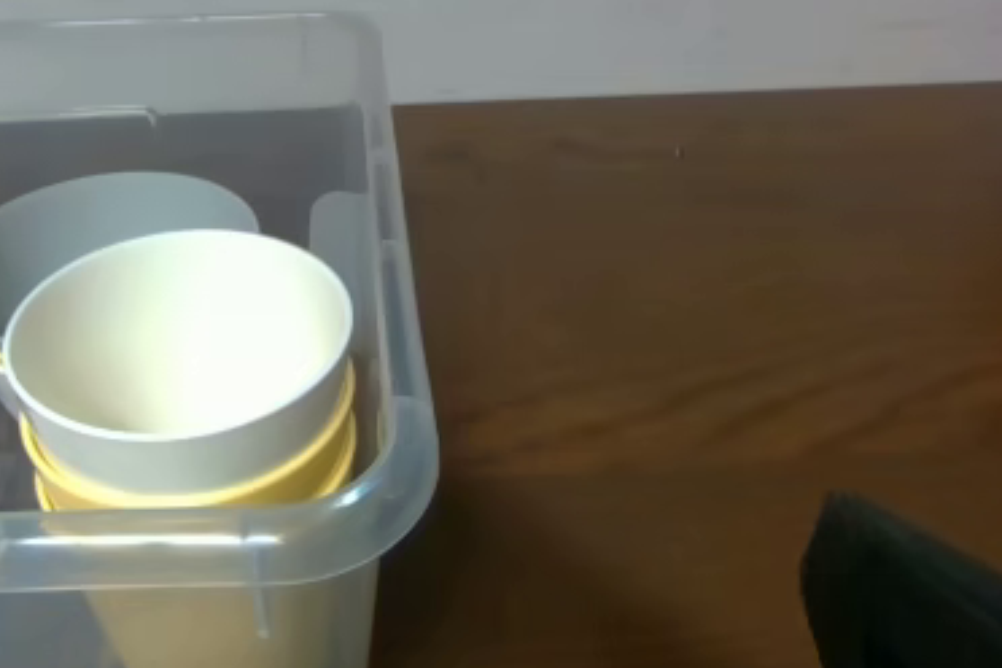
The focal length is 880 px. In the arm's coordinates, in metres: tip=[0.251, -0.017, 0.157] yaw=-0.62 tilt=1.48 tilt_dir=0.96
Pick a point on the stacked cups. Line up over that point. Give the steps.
Stacked cups: pixel (184, 381)
Where the gripper would land: below the image
Gap right in the image ≈ -0.054 m
Gap up in the image ≈ 0.111 m
Image right, in the arm's axes = (cos(yaw), sin(yaw)) = (cos(-0.62), sin(-0.62)) = (0.814, -0.581)
Image up, in the arm's axes = (-sin(yaw), cos(yaw)) = (0.581, 0.814)
Move = gap right × image right + gap up × image up = -0.054 × (0.814, -0.581) + 0.111 × (0.581, 0.814) = (0.021, 0.122) m
Target = tip + move = (0.251, -0.017) + (0.021, 0.122) = (0.272, 0.105) m
Distance to move = √(0.021² + 0.122²) = 0.124 m
Lined up before moving (within 0.02 m)? 0.124 ≥ 0.02, so no
